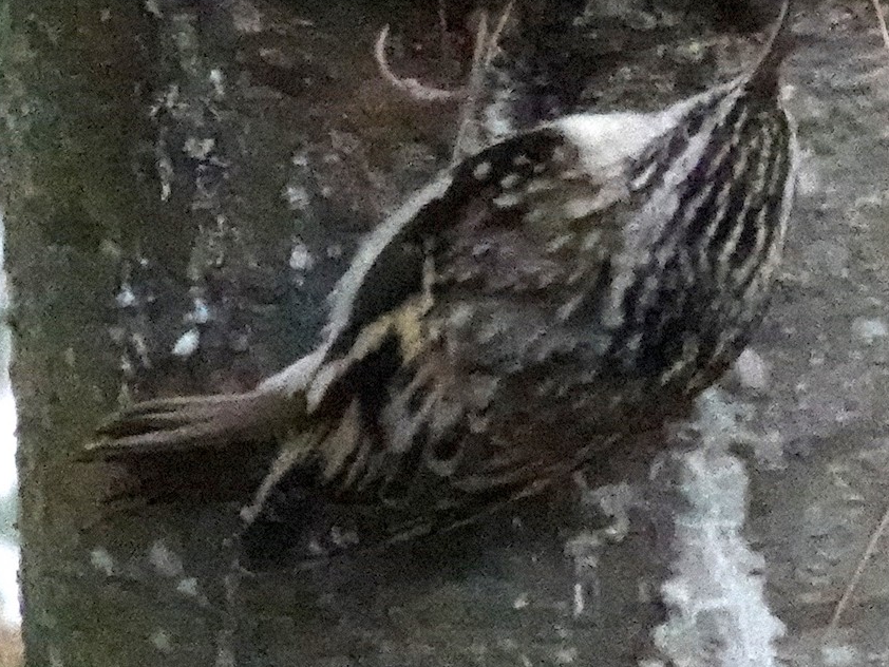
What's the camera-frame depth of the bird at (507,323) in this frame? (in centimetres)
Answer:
I'd say 32.9 centimetres.
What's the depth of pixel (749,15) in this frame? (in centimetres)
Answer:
I'd say 32.8 centimetres.
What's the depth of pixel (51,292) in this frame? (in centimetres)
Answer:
I'd say 35.4 centimetres.
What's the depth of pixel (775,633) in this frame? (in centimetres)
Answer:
I'd say 33.5 centimetres.
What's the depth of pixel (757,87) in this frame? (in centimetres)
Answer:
I'd say 32.5 centimetres.
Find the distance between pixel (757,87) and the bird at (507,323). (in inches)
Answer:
Looks like 2.0 inches.
